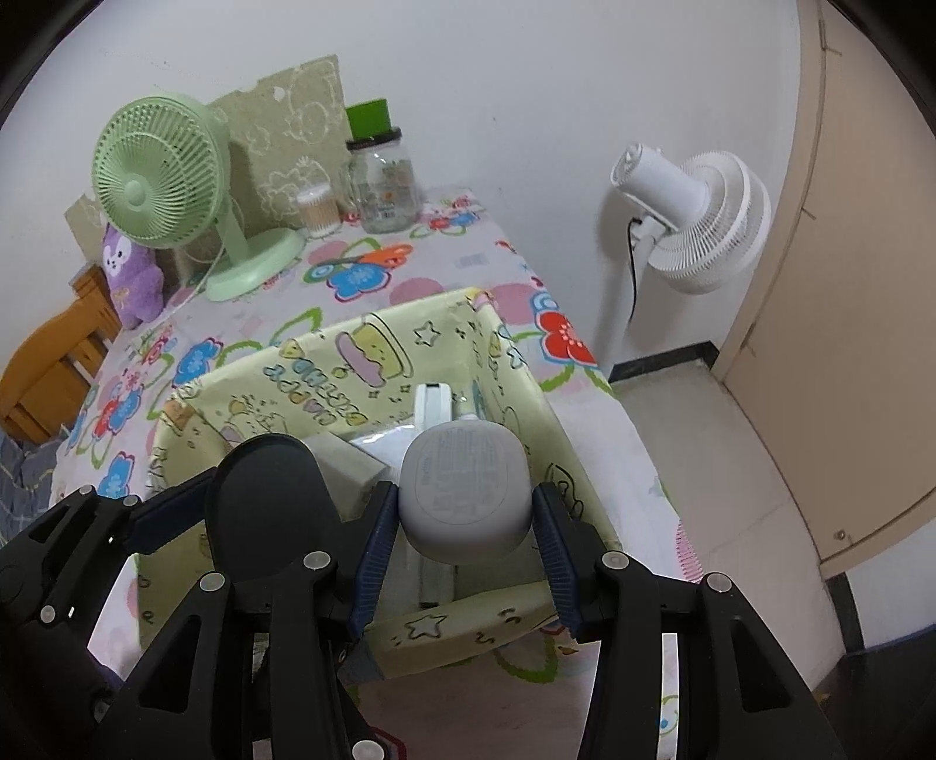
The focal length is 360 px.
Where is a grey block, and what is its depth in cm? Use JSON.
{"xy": [346, 462], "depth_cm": 18.8}
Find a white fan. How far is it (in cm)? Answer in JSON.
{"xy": [697, 225], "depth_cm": 44.5}
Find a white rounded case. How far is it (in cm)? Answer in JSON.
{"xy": [465, 494], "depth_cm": 10.9}
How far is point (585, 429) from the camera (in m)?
0.234
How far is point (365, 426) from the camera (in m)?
0.220
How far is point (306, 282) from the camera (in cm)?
39.3
